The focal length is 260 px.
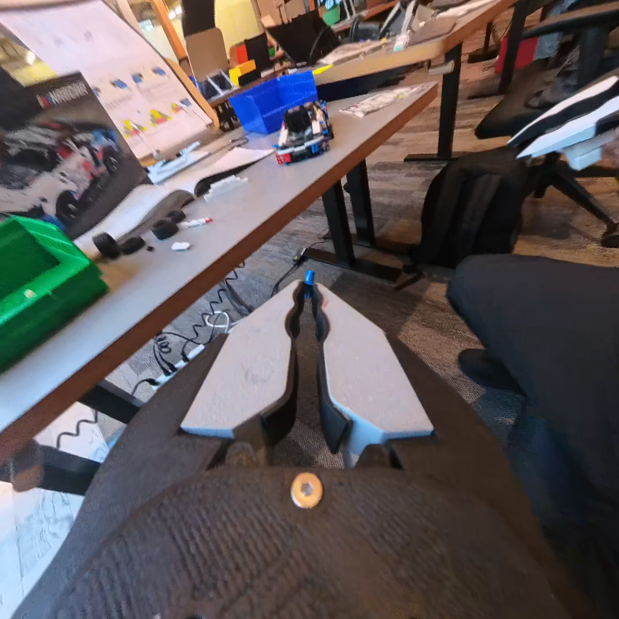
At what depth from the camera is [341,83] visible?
0.871 m

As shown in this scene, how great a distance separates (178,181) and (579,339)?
2.754ft

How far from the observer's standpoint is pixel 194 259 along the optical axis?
0.400m

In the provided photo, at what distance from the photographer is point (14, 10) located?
0.646 metres

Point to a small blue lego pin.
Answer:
[308,280]

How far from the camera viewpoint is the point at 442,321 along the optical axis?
98.8 cm

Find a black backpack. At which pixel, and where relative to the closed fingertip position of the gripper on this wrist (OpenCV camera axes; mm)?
(468,207), offset (529, -322, 709)

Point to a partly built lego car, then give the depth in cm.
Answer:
(302, 133), 58.6 cm

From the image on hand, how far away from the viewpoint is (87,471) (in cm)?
69.5

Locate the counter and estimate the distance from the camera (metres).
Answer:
(234, 214), 0.476 metres

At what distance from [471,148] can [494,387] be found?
5.969 feet

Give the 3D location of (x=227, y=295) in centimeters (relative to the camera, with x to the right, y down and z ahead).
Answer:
(-46.8, -7.8, 147.5)

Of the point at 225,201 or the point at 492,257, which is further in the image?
the point at 225,201

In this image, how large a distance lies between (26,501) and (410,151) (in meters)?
2.936

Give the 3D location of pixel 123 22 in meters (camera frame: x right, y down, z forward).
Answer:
(-0.546, -0.844, 0.764)

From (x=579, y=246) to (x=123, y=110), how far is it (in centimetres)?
165.1

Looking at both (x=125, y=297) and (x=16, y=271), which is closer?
(x=125, y=297)

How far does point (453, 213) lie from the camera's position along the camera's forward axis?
36.06 inches

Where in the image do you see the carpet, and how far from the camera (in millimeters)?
(411, 321), 1030 millimeters

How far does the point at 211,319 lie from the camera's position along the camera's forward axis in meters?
1.378

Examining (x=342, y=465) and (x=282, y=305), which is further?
(x=342, y=465)

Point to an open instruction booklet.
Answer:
(214, 167)

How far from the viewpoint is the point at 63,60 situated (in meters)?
0.664
